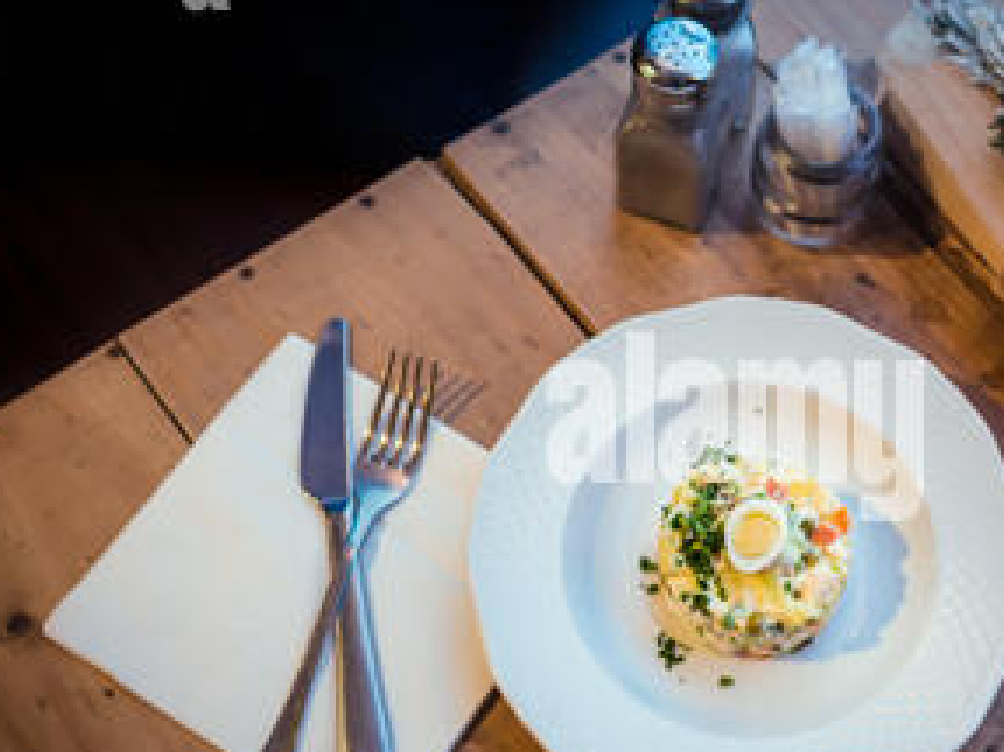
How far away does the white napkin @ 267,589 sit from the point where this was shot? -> 70.8 centimeters
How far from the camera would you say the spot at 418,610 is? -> 71.0 centimeters
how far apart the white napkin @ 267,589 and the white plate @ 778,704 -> 22.4 centimeters
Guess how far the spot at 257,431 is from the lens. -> 73.6 centimeters
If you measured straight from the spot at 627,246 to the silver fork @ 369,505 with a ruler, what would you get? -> 17.8 centimeters
